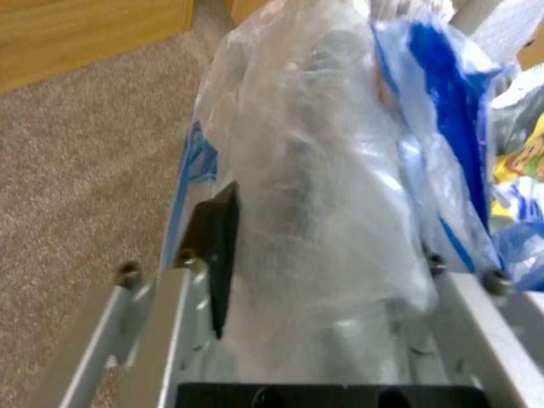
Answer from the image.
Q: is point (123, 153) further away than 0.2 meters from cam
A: Yep
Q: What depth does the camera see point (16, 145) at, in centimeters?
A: ~29.0 centimeters
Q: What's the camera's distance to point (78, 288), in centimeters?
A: ~27.3 centimeters
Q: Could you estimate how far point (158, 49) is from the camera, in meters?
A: ~0.397 meters
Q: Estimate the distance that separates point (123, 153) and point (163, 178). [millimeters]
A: ~51 millimeters
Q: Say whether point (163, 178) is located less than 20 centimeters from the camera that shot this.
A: Nope
